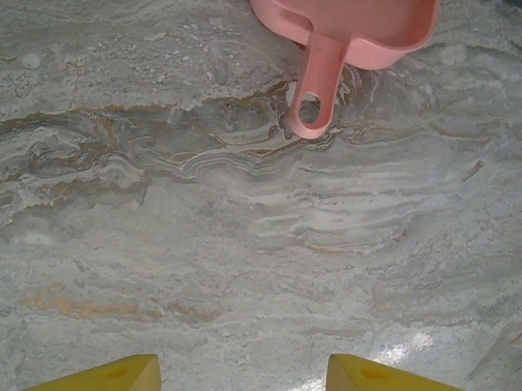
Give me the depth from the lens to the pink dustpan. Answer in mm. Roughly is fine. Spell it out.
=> two hundred fifty millimetres
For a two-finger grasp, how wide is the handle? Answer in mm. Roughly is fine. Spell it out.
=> twenty-six millimetres
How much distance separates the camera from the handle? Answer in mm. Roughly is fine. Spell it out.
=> two hundred forty-four millimetres
